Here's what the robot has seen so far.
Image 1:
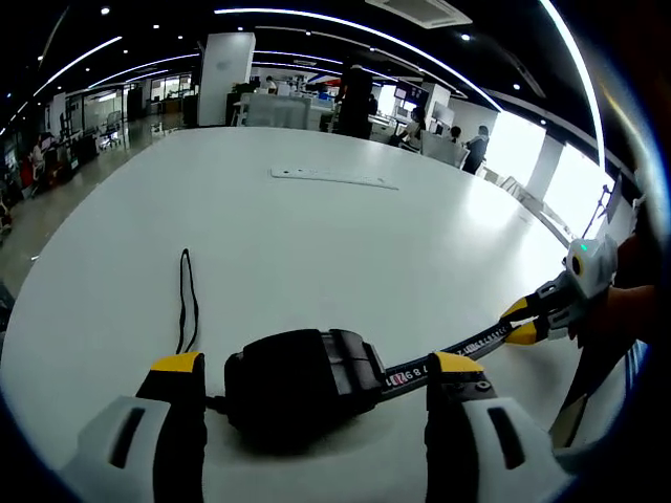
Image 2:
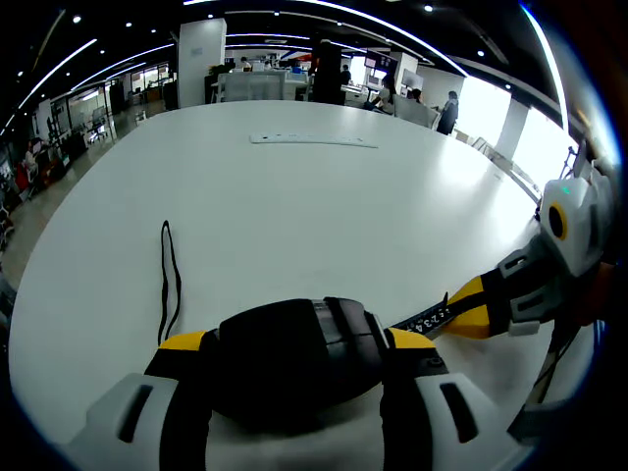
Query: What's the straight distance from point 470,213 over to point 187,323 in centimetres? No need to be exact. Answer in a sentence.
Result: That's roughly 47 centimetres.
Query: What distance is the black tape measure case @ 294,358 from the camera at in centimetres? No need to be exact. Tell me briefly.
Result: 6 centimetres.
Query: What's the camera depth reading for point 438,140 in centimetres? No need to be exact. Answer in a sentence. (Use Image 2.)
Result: That's 78 centimetres.
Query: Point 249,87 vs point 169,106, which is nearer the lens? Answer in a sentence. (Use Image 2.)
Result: Point 249,87 is closer to the camera.
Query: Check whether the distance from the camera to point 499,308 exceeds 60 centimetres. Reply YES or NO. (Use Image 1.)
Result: NO
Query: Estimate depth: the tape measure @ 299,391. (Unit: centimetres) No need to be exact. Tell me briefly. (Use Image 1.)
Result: 7 centimetres from the camera.
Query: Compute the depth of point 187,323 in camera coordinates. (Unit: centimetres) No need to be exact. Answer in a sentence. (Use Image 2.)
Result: Point 187,323 sits about 13 centimetres away.
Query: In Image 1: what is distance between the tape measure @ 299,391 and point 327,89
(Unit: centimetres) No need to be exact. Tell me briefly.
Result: About 633 centimetres apart.
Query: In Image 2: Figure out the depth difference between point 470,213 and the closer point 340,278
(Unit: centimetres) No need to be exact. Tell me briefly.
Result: About 13 centimetres.
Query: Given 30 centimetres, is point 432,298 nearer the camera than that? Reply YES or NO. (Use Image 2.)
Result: YES
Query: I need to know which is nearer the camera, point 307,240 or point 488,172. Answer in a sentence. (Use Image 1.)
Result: Point 307,240 is closer to the camera.
